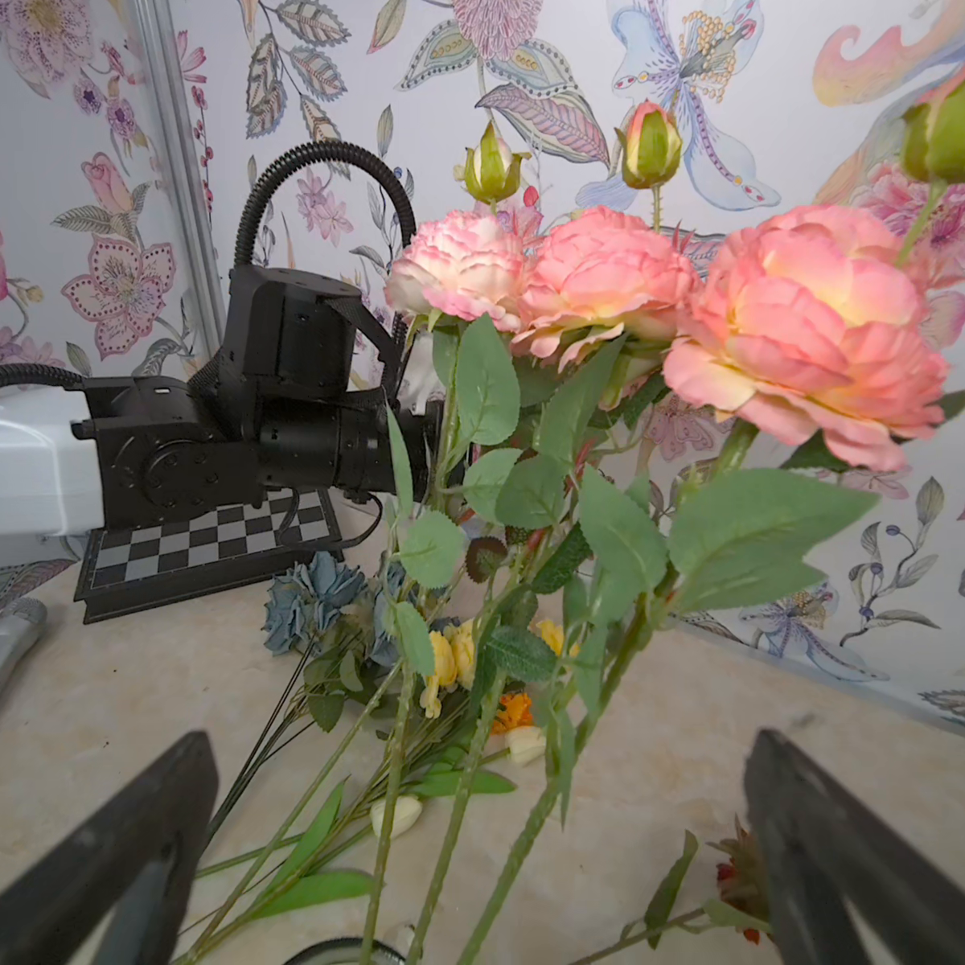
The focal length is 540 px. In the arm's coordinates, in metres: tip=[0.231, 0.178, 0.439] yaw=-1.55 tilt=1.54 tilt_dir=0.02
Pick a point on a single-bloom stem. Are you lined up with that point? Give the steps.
Single-bloom stem: pixel (408, 678)
Spot straight below the gripper: below the picture
Offset right in the picture ≈ -0.030 m
Offset up in the picture ≈ 0.111 m
Picture right, in the arm's axes = (cos(yaw), sin(yaw)) = (cos(-1.55), sin(-1.55)) = (0.021, -1.000)
Picture up, in the arm's axes = (-sin(yaw), cos(yaw)) = (1.000, 0.021)
Move = offset right × picture right + offset up × picture up = -0.030 × (0.021, -1.000) + 0.111 × (1.000, 0.021) = (0.110, 0.032) m
Target = tip + move = (0.231, 0.178) + (0.110, 0.032) = (0.341, 0.210) m
Length of the move = √(0.110² + 0.032²) = 0.115 m
Lined up (within 0.02 m)? 0.115 ≥ 0.02, so no
